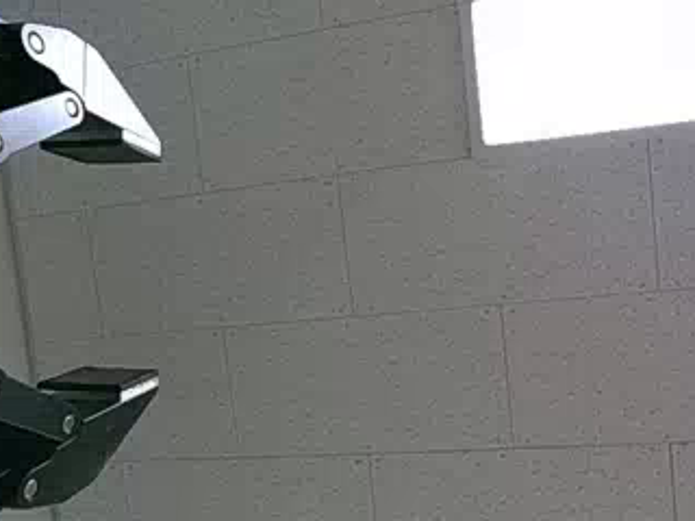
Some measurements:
**Question:** Find the distance between the surface at (494, 100) and the camera. In cm, please. No need to be exact. Tell me briefly.
**Answer:** Somewhere near 90 cm.

**Question:** Order the surface at (66, 166) and the surface at (446, 37) by distance to the camera: which is closest? Answer in a sentence.
**Answer:** The nearer one is the surface at (446, 37).

**Question:** Please report the distance between the lens and the surface at (665, 461). In cm, please. No need to be exact. Tell me briefly.
**Answer:** About 88 cm from the camera.

**Question:** If I'm looking through this camera, how far away is the surface at (305, 196), in cm? No need to be exact. Tell me briefly.
**Answer:** 98 cm.

**Question:** The surface at (517, 44) closer than 60 cm to the lens?
**Answer:** no

